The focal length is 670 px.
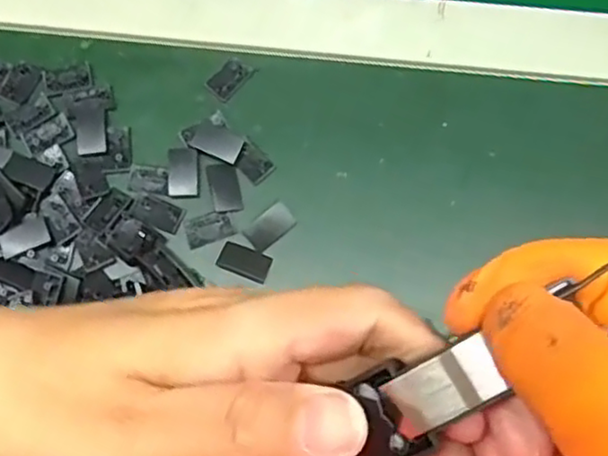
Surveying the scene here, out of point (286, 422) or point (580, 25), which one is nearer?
point (286, 422)

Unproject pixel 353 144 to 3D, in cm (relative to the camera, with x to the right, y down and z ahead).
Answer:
(2.6, -4.5, 36.0)

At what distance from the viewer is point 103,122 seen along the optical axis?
35.5 centimetres

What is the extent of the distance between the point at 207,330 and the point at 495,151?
238 mm

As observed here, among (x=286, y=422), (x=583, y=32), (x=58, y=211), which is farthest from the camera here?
(x=583, y=32)

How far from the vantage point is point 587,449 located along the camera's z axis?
14.6 centimetres

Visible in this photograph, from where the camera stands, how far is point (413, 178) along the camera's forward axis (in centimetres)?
35.8

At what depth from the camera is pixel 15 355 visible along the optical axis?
0.559 ft

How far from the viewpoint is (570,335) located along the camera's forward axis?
0.15 m

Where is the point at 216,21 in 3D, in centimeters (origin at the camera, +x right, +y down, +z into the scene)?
(-4.8, -11.4, 36.9)

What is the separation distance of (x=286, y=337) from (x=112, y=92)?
0.24 m

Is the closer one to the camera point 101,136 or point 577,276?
point 577,276

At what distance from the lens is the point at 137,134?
356 millimetres

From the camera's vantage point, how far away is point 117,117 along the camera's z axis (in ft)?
1.17

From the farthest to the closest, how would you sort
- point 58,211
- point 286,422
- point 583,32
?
1. point 583,32
2. point 58,211
3. point 286,422

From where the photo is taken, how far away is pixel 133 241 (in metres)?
0.34

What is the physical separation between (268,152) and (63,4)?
0.14m

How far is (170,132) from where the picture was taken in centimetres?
35.5

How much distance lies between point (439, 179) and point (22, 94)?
0.753 ft

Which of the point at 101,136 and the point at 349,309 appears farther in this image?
the point at 101,136

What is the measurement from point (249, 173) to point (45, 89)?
0.12 meters

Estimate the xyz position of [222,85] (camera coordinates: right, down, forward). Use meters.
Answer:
(-0.044, -0.077, 0.364)

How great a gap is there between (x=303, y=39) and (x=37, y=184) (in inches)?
6.37
